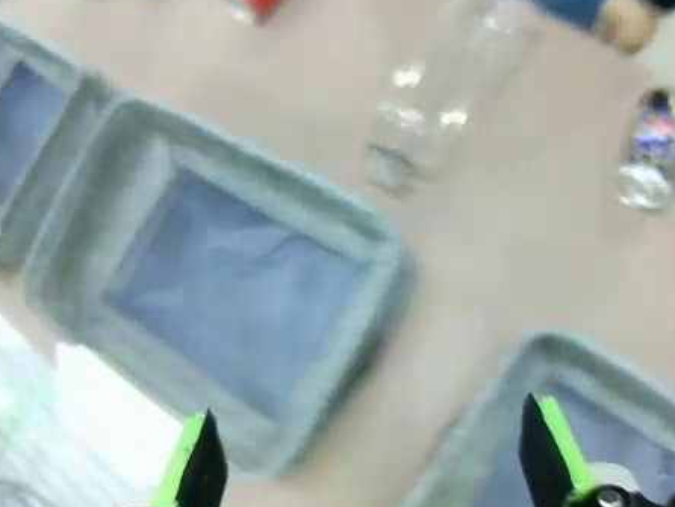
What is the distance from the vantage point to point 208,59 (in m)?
0.589

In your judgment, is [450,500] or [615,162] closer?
[450,500]

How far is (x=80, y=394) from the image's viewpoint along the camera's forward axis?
440 mm

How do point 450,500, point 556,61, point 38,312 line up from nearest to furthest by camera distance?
point 450,500 < point 38,312 < point 556,61

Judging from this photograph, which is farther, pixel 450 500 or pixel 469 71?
pixel 469 71

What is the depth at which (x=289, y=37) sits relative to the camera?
57.5 centimetres

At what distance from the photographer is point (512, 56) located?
51.5cm

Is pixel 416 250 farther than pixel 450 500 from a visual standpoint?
Yes

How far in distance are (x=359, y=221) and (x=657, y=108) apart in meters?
0.291

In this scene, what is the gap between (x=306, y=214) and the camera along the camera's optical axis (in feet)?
1.572

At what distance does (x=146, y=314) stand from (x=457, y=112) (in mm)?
356

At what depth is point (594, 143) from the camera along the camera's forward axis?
18.62 inches

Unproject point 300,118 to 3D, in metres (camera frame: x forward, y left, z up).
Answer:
(0.542, 0.037, 0.135)

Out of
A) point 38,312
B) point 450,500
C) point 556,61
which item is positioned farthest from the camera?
point 556,61

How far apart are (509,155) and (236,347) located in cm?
30.3

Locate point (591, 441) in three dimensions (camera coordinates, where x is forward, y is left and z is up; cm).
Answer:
(39.7, -20.6, -15.0)

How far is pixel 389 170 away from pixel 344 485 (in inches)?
11.12

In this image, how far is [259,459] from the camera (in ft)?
1.406

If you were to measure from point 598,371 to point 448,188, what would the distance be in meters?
0.210

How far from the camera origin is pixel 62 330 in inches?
17.63

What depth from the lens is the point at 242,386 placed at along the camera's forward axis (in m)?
0.473

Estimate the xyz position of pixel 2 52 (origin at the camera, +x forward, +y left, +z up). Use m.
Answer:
(0.623, 0.456, 0.281)

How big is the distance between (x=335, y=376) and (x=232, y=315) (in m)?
0.158
